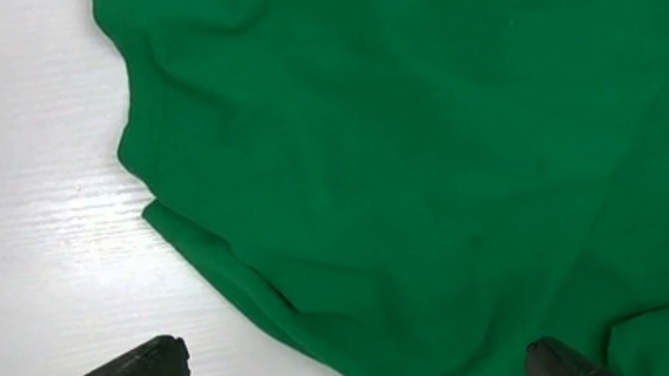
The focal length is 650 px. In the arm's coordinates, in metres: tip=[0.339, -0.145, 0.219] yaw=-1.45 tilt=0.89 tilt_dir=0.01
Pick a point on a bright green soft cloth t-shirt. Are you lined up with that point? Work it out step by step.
Bright green soft cloth t-shirt: pixel (465, 112)
Where the gripper would land if lowered straight down: (320, 300)
Offset right in the image ≈ 0.078 m
Offset up in the image ≈ 0.099 m
Image right, in the arm's axes = (cos(yaw), sin(yaw)) = (cos(-1.45), sin(-1.45)) = (0.121, -0.993)
Image up, in the arm's axes = (-sin(yaw), cos(yaw)) = (0.993, 0.121)
Move = offset right × image right + offset up × image up = 0.078 × (0.121, -0.993) + 0.099 × (0.993, 0.121) = (0.108, -0.065) m
Target = tip + move = (0.339, -0.145) + (0.108, -0.065) = (0.447, -0.210) m
Length of the move = √(0.108² + (-0.065)²) = 0.126 m
Lined up (within 0.02 m)? 0.126 ≥ 0.02, so no
